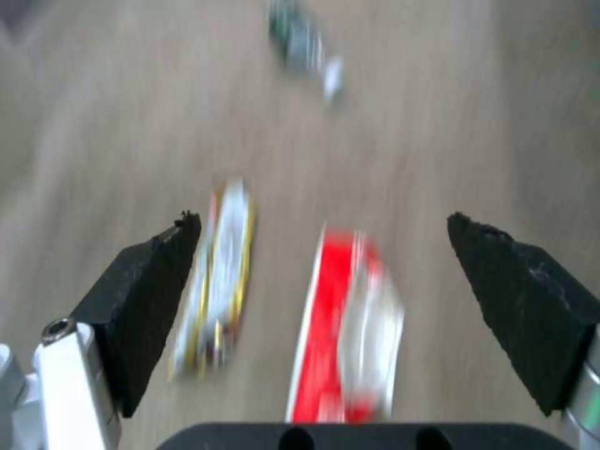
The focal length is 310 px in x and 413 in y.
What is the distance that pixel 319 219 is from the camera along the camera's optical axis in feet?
1.262

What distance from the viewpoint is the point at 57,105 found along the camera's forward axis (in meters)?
0.619

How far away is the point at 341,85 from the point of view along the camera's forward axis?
44.4 cm

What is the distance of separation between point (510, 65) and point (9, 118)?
925mm

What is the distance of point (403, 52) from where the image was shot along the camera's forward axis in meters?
0.472

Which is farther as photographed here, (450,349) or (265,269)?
(265,269)

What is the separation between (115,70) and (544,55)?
29.56 inches

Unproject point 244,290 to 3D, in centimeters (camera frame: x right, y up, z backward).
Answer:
(-6.7, -5.8, -36.7)

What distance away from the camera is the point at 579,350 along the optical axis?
71mm

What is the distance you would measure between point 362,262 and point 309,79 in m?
0.274

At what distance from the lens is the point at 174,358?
0.352 m

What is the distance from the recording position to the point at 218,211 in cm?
40.9

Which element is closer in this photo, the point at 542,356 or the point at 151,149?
the point at 542,356

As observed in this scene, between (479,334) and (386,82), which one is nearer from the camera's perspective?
(479,334)

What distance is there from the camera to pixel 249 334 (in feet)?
1.130

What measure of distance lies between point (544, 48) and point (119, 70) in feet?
2.427

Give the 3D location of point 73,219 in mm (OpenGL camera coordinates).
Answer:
(-357, 8, -476)

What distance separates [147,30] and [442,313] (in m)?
0.716

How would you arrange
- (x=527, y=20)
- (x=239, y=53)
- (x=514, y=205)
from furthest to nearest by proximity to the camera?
(x=239, y=53) > (x=527, y=20) > (x=514, y=205)

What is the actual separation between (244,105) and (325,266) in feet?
0.896

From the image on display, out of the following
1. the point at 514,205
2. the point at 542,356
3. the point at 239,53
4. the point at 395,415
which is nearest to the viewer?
the point at 542,356

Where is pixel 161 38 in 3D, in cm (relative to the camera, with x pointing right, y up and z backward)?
(-29.4, 29.9, -64.0)

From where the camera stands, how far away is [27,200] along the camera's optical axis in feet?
1.700
